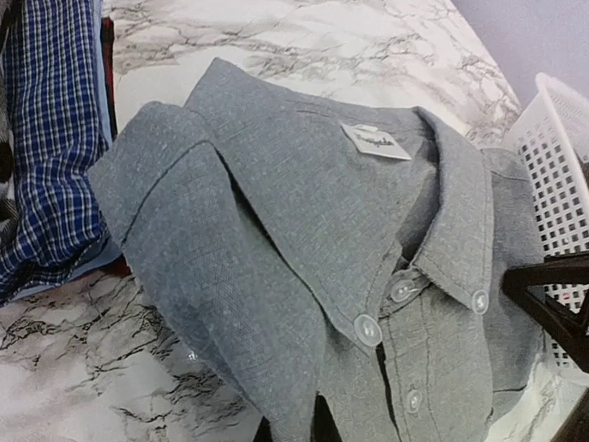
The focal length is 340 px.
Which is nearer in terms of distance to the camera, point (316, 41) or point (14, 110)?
point (14, 110)

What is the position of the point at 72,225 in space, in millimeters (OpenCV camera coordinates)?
(-84, 1, 109)

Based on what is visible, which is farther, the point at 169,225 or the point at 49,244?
the point at 49,244

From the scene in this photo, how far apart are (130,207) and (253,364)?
0.05m

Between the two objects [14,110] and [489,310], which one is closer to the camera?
[14,110]

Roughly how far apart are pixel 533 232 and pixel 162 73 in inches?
11.62

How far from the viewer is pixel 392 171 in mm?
142

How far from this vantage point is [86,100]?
139mm

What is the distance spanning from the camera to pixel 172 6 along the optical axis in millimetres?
259

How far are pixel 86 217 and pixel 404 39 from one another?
1.289 feet

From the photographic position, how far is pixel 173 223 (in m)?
0.08

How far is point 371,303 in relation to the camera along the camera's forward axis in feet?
0.37

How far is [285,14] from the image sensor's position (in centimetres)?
30.1

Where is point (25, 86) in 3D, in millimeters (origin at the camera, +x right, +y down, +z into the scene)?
(-137, -71, 126)

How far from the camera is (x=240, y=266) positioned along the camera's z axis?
0.268ft

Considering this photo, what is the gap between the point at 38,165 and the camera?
0.380ft

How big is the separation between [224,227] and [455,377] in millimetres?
136
